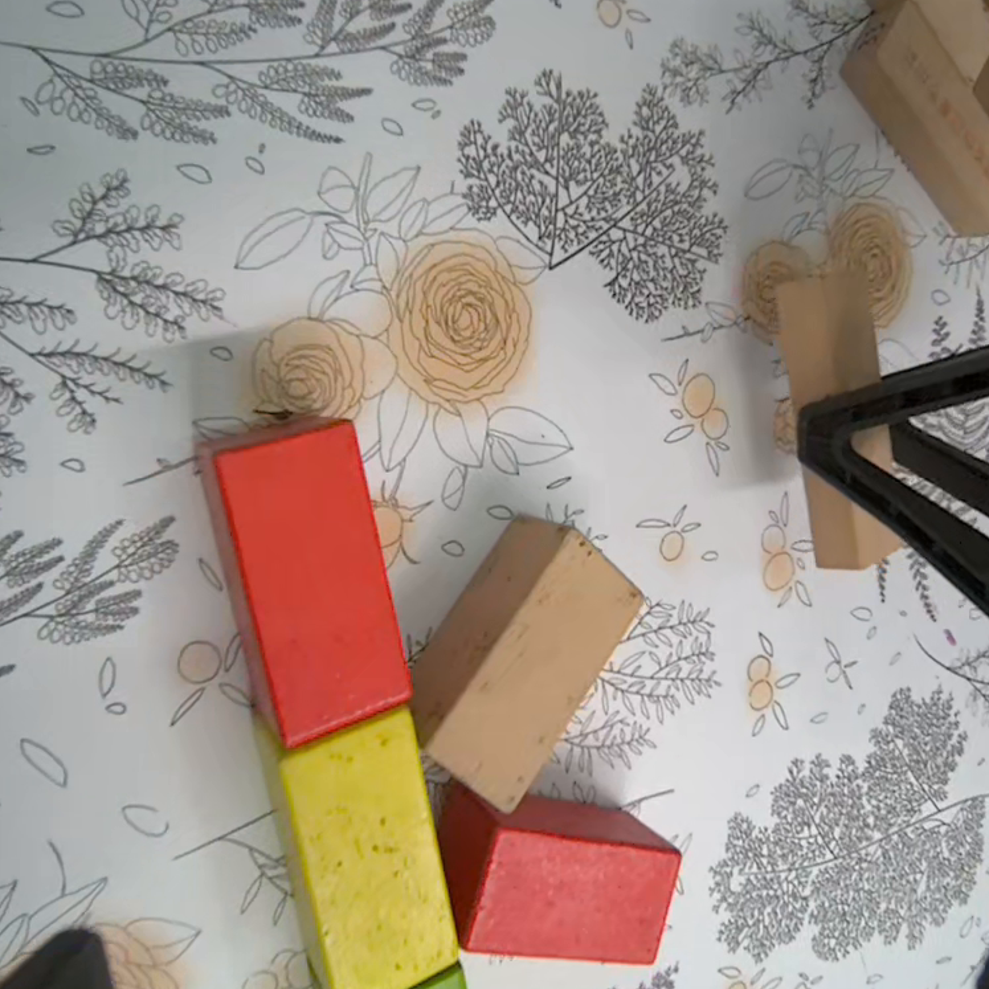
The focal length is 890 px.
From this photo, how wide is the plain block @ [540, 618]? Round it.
roughly 4cm
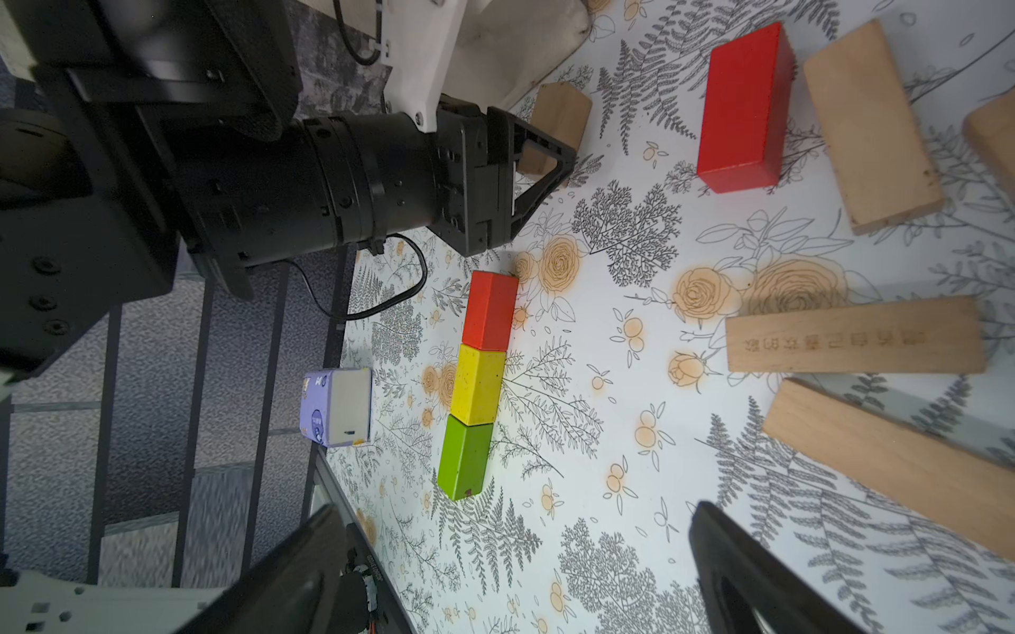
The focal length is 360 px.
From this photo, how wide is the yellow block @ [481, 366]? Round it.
roughly 4cm
